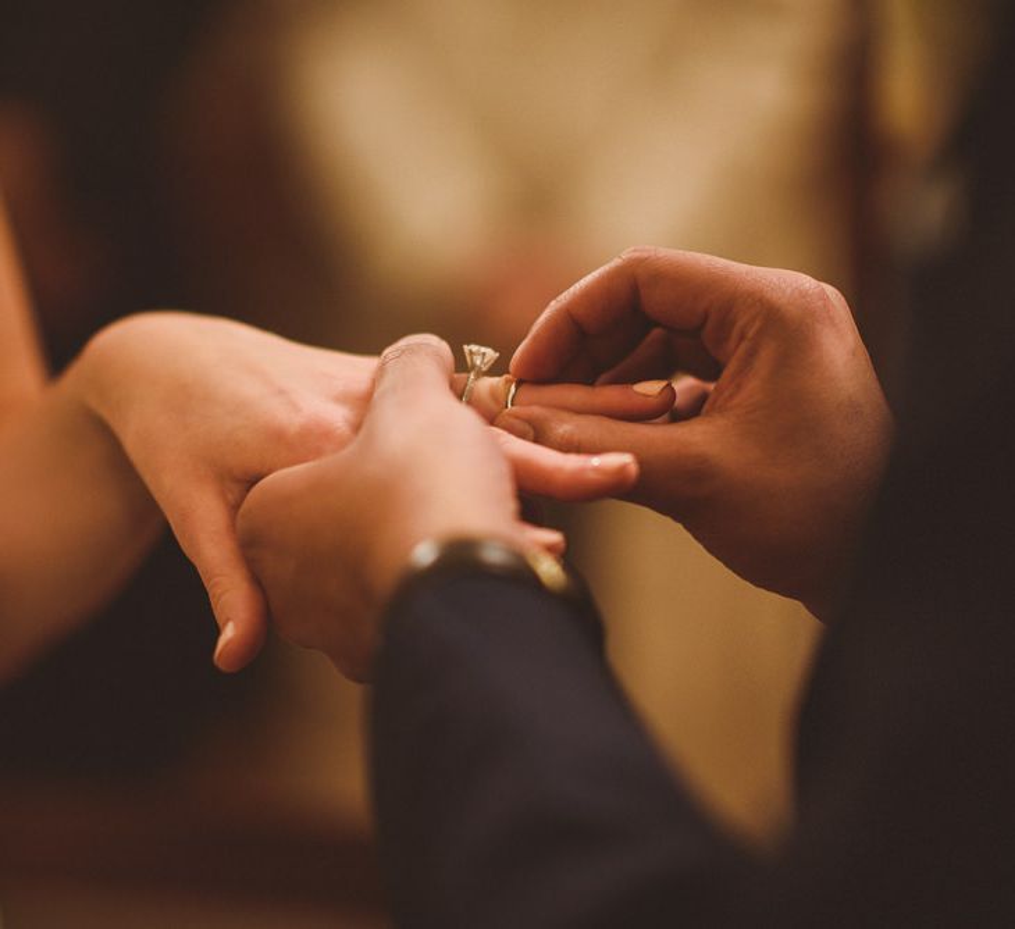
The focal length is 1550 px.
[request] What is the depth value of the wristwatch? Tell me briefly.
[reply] I'd say 547 mm.
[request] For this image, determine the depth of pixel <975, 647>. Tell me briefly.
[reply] It's roughly 473 mm from the lens.
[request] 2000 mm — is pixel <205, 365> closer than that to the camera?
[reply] yes
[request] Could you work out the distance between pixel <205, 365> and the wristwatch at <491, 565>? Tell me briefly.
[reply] Estimated: 312 mm.
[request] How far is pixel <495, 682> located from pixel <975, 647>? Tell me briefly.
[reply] I'd say 155 mm.
